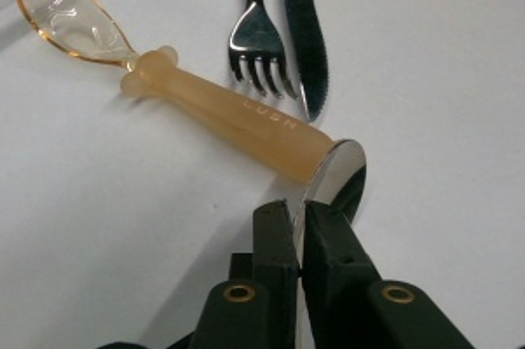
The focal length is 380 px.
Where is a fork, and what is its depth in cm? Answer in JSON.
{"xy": [255, 42], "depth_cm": 16.0}
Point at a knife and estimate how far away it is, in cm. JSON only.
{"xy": [309, 47], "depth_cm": 16.1}
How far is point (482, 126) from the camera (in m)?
0.164
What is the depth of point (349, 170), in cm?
11.8
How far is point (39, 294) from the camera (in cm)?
10.7
